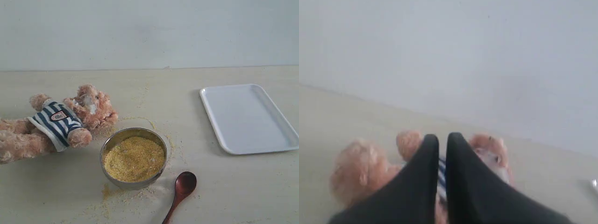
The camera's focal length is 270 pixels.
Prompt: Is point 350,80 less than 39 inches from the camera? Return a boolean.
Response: true

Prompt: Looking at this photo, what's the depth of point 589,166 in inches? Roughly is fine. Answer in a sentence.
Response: The camera sees point 589,166 at a depth of 29 inches.

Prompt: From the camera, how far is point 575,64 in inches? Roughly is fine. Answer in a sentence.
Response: Measured from the camera, point 575,64 is 28 inches away.

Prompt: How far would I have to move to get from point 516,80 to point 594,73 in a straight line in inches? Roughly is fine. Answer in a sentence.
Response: In the real scene, point 516,80 and point 594,73 are separated by 8 inches, point to point.

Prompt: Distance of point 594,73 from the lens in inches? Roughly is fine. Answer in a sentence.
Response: The distance between the lens and point 594,73 is 28 inches.

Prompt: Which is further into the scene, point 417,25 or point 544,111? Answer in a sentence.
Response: Of point 417,25 and point 544,111, the more distant from the viewpoint is point 544,111.

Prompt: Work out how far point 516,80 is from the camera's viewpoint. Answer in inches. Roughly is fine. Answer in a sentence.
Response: From where the picture was taken, point 516,80 is about 28 inches away.

